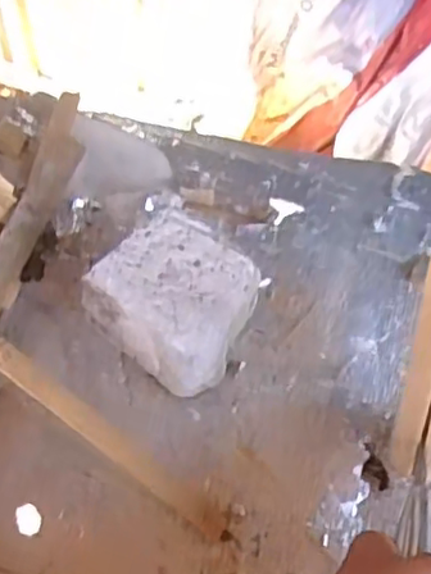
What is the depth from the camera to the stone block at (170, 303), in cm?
67.3
